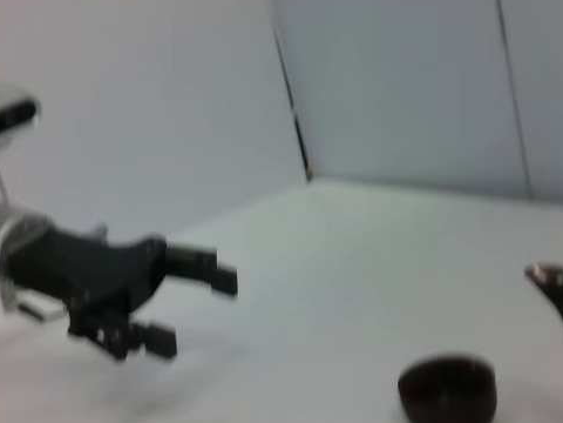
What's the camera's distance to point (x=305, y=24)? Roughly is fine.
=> ~93 centimetres
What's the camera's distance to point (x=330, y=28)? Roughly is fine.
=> ~89 centimetres
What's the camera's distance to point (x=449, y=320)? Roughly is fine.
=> ~51 centimetres
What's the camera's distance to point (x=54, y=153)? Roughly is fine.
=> ~86 centimetres
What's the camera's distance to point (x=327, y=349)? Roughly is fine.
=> ~51 centimetres
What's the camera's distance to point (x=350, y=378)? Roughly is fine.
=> ~46 centimetres
